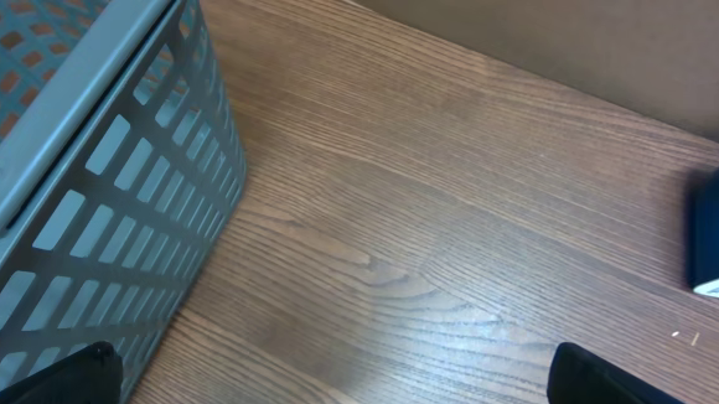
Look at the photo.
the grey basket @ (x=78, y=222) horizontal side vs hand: left
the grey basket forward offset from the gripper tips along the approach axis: 3.0 inches
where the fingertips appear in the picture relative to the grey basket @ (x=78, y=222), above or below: below
